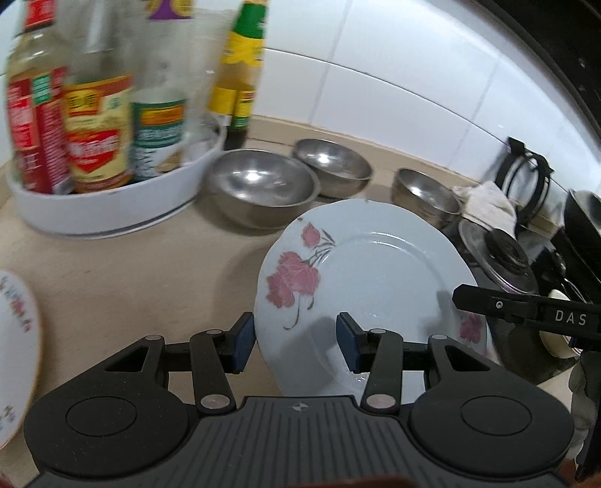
How far into the scene is pixel x=481, y=163, counting from the camera? Roughly is fine.
=> 55 cm.
distance from camera to pixel x=273, y=186? Roughly is fine.
=> 31 cm.
If I'm looking through this camera, how far away is pixel x=461, y=291? Roughly is fine.
=> 17 cm.
What's the as-the-crow-flies distance from pixel x=273, y=186 to pixel x=481, y=163? Roughly is fine.
=> 54 cm.
